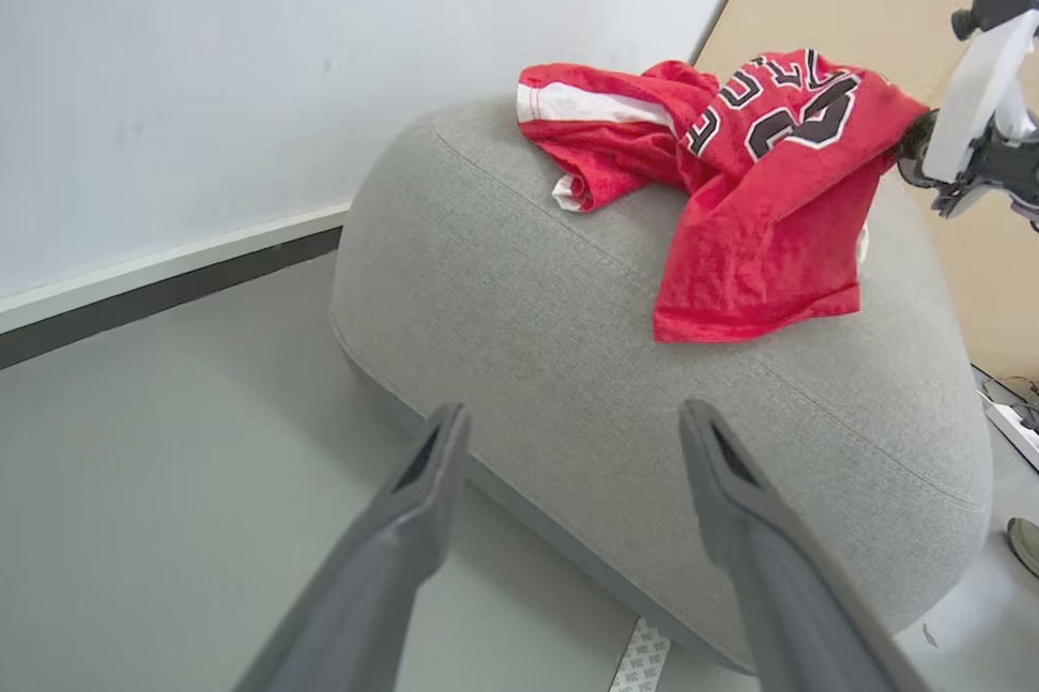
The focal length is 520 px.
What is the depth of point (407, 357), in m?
0.452
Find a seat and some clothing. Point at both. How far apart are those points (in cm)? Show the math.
Seat: at (540, 321), depth ≈ 37.9 cm
Clothing: at (764, 215), depth ≈ 30.8 cm
Offset in the image plane ≈ 14.7 cm
Depth offset = 37.9 − 30.8 = 7.1 cm
Straight-line distance = √(offset in the image plane² + depth offset²) = √(14.7² + 7.1²) = 16.3 cm
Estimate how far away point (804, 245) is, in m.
0.324
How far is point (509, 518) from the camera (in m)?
0.573
